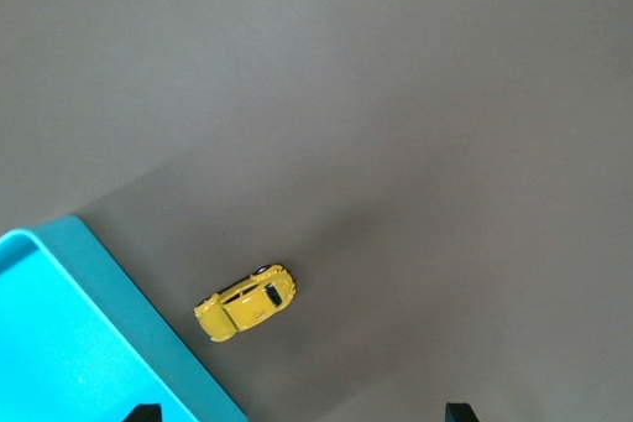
Operator: To tow the turquoise bin near (52,345) toward the nearer side edge of the picture, do you pull it left?
Robot: Yes.
Operator: The turquoise bin near (52,345) sits toward which compass direction, east or west, if this photo was taken with the camera level and looking north?
Robot: West.
